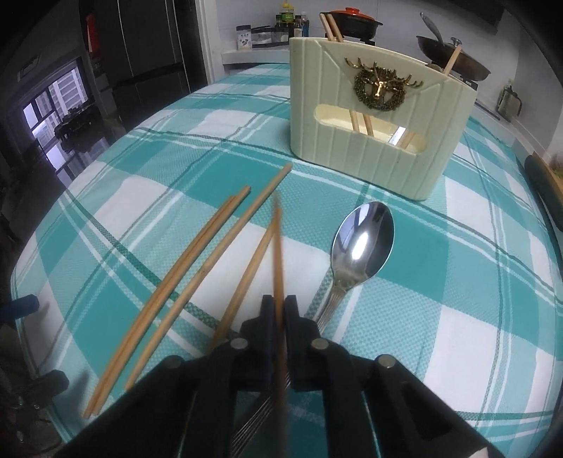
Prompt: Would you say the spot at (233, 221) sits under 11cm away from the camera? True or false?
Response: False.

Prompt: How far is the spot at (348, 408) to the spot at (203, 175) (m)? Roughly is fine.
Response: 0.21m.

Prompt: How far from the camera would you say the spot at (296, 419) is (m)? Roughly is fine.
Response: 0.09m.

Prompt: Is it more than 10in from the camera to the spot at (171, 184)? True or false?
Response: False.

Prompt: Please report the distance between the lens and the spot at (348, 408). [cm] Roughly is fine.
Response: 5cm.

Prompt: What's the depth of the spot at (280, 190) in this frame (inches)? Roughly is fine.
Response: 7in.

